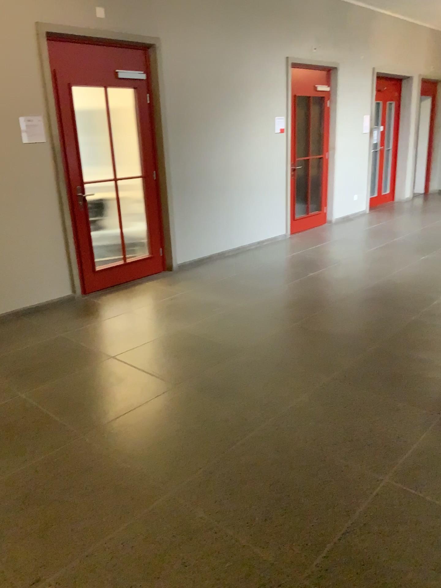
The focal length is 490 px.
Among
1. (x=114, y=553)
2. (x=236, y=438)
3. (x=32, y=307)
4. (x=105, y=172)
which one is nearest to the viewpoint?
(x=114, y=553)

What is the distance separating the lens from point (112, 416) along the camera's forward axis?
2781 mm

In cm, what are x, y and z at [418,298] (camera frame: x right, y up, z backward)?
(181, -10, -444)

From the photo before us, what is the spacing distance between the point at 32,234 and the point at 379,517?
365 cm

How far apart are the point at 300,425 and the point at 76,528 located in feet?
4.04

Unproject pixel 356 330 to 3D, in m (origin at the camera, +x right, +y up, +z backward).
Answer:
(1.07, -0.34, -3.82)

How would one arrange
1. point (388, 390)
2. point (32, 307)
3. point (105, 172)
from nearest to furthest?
1. point (388, 390)
2. point (32, 307)
3. point (105, 172)

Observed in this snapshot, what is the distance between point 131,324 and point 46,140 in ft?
5.94

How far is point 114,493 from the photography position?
2.16 m

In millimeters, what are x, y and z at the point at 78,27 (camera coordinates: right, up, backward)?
(-1257, 2309, -4336)

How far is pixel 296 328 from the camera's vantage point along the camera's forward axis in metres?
3.92

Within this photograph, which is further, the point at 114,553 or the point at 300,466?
the point at 300,466

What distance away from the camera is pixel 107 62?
4.70 metres

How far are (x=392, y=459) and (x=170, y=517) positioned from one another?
3.51 feet

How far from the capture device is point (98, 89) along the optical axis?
4672mm

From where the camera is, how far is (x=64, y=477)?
2.28 m

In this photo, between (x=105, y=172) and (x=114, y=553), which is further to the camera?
(x=105, y=172)

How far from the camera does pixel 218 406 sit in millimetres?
2844

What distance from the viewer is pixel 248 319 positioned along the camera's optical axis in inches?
163

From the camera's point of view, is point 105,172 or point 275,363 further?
point 105,172

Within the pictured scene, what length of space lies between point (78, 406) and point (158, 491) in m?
0.94

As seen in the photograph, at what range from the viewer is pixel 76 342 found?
3.81 m

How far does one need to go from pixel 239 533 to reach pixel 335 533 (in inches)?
14.8
